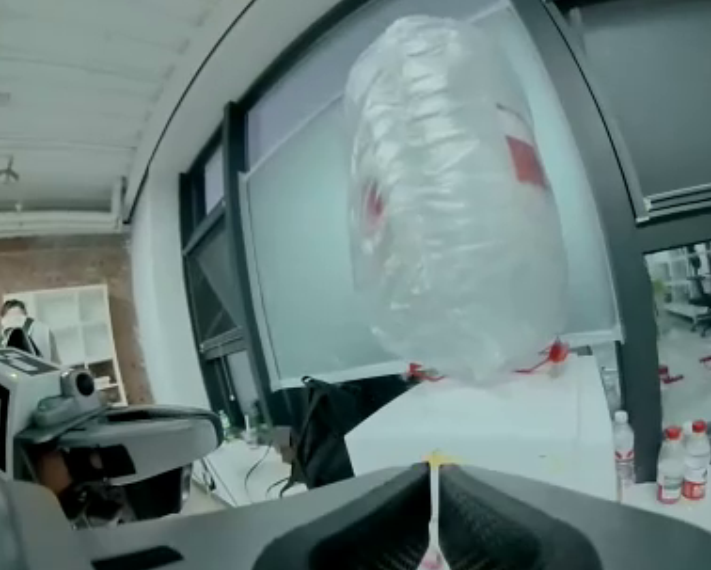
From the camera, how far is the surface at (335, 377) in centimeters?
It's 136.5 cm away.

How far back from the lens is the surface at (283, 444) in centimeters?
Roughly 149.4 cm from the viewpoint.

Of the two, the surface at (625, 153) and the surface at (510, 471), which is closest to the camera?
The surface at (510, 471), I think.

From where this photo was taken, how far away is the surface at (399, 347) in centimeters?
Depth: 31.5 cm.

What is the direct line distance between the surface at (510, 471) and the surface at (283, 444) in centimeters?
About 157.7 cm.

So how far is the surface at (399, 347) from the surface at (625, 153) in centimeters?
Roughly 86.1 cm in a straight line.

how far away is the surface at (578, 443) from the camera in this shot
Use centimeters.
About 17.4 cm.

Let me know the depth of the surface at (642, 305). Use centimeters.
Approximately 50.9 cm.

